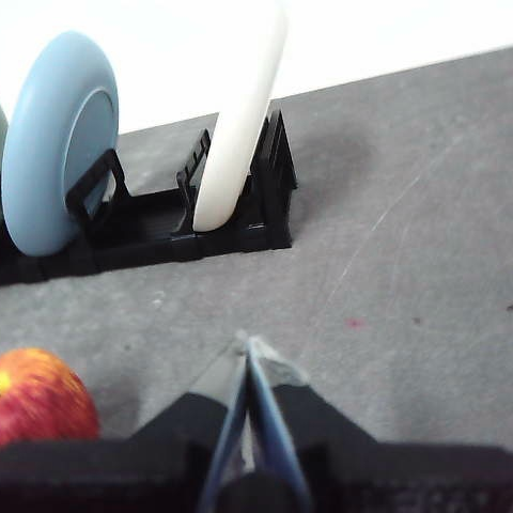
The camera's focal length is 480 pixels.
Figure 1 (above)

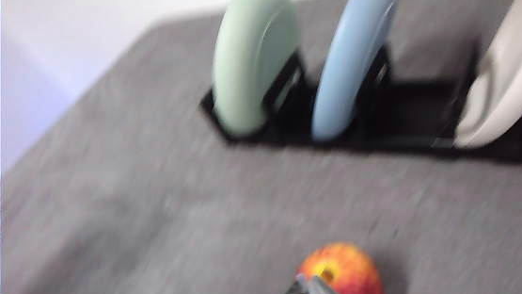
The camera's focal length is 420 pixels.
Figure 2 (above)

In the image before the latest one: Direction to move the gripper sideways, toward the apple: left.
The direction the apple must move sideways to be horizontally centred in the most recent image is left.
